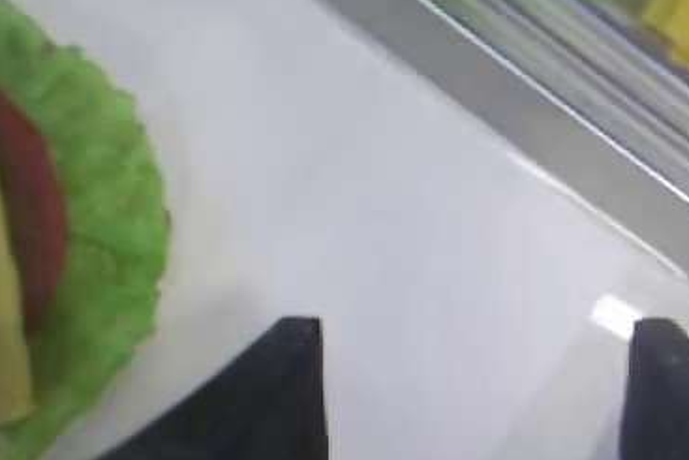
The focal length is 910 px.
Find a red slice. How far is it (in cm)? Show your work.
Location: (32, 196)
Opposite edges: (6, 207), (63, 196)
Size in the image = sqrt((63 - 6)^2 + (207 - 196)^2) = 58 px
Actual size ≈ 1.2 cm
Depth = focal length * actual size / size in the image = 910 * 1.2 / 58 = 18.8 cm
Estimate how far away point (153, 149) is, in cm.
22.1
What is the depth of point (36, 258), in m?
0.20
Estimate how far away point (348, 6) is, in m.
0.25
